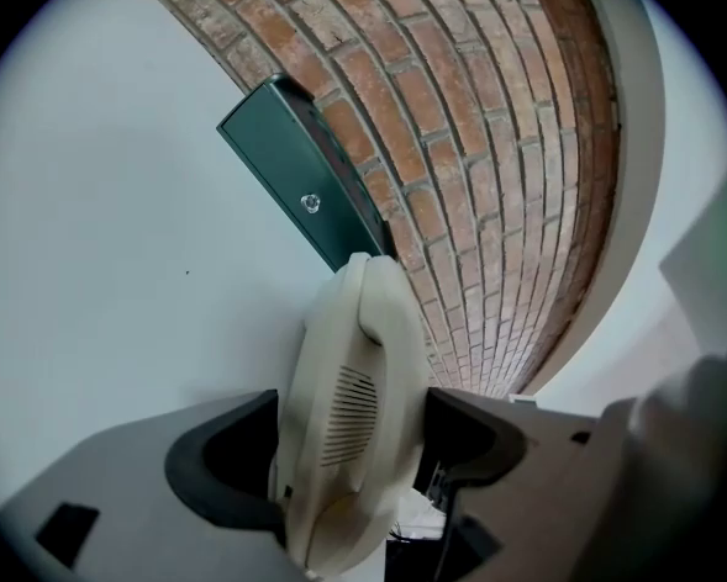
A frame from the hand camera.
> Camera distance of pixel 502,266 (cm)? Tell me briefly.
The depth is 41.6 centimeters.
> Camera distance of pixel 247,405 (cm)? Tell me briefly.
The depth is 5.6 centimeters.
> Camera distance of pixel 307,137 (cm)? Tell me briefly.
The depth is 13.8 centimeters.
